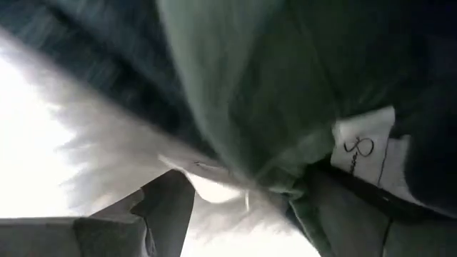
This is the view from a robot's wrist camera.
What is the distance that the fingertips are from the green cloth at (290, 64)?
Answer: approximately 5.1 cm
